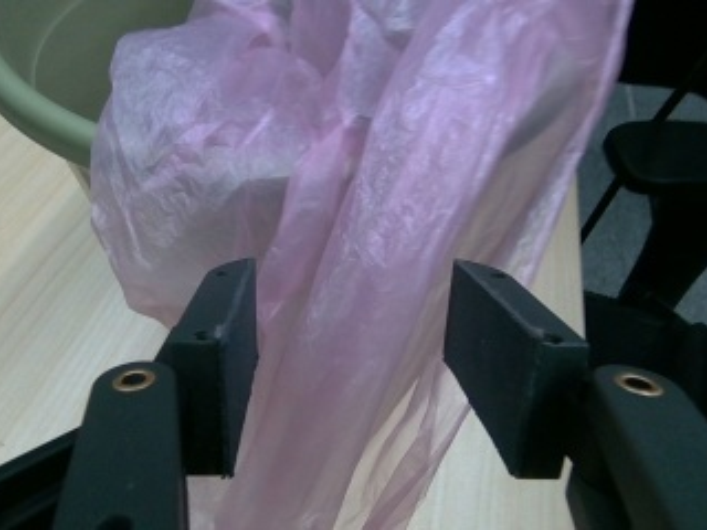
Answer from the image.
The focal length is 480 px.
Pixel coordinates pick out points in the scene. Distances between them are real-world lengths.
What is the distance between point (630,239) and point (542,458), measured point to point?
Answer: 143.0cm
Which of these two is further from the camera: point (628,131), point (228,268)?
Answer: Point (628,131)
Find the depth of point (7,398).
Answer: 25.9cm
